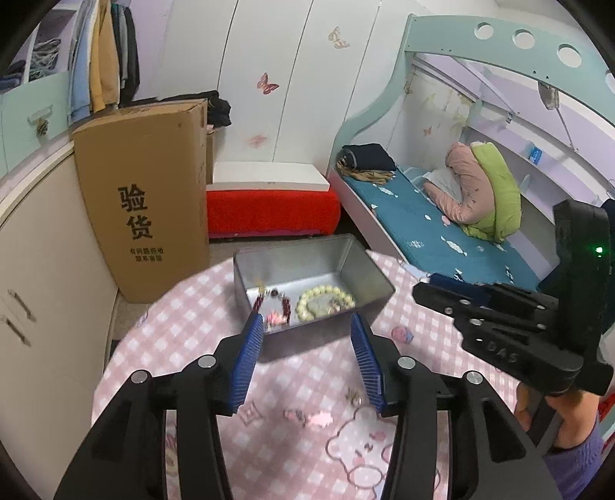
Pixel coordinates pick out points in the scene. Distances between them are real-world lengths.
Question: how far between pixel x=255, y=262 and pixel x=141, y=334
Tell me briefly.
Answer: About 15.4 centimeters.

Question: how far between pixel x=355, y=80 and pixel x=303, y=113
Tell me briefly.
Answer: About 40.8 centimeters.

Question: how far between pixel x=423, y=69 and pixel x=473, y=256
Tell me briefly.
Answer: About 132.3 centimeters.

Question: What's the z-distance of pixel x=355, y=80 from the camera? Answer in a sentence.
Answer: It's about 116.0 centimeters away.

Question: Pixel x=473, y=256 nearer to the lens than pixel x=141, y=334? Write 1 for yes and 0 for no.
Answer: 0

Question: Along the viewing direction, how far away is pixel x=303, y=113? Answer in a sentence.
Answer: I'd estimate 126.5 centimeters.

